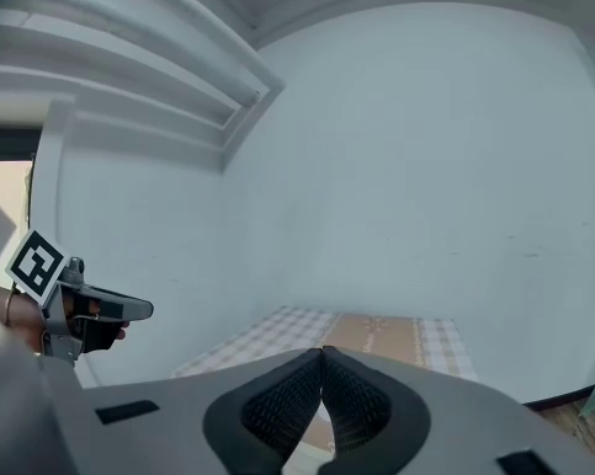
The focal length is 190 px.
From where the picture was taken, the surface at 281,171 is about 39 inches away.
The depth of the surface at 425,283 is 26 inches.
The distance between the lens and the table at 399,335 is 20 inches.
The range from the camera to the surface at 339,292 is 34 inches.
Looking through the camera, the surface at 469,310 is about 22 inches away.
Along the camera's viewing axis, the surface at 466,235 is 23 inches out.
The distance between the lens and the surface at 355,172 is 31 inches.
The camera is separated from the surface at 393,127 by 27 inches.
